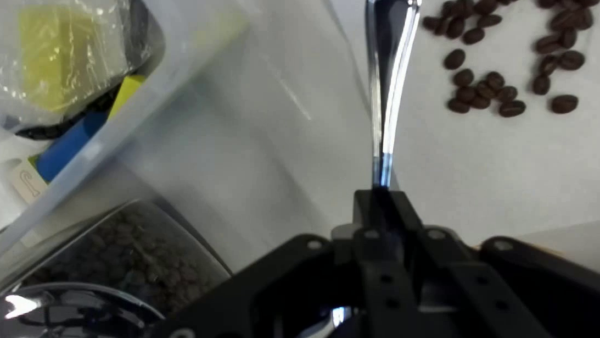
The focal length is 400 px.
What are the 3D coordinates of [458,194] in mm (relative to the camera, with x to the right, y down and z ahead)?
(92, 15, 233)

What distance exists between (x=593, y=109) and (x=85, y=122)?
29.4 cm

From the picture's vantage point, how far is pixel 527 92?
20.3 centimetres

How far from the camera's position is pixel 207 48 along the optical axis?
233 mm

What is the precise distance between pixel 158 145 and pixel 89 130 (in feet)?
0.146

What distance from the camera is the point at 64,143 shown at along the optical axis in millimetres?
277

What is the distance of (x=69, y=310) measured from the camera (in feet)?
0.630

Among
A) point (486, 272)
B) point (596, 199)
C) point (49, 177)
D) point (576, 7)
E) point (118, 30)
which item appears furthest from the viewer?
point (49, 177)

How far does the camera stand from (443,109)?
21.8 centimetres

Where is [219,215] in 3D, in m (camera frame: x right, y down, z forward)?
(-0.059, 0.034, 0.295)

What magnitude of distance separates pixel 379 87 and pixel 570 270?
0.085 metres

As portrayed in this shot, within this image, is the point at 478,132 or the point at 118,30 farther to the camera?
the point at 118,30

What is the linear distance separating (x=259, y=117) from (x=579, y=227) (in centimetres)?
19.4

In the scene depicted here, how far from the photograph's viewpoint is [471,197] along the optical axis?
0.758 feet

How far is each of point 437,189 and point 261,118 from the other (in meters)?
0.115

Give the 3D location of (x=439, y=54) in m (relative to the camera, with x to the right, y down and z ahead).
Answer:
(0.072, -0.059, 0.208)

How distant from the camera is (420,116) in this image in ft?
0.733

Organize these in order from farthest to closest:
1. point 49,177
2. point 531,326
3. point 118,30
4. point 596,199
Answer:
point 49,177, point 118,30, point 596,199, point 531,326

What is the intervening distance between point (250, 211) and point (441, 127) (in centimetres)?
14.0

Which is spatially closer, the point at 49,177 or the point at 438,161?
the point at 438,161

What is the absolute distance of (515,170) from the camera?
218 mm

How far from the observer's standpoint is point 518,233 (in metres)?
0.231

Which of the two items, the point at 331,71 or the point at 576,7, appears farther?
the point at 331,71
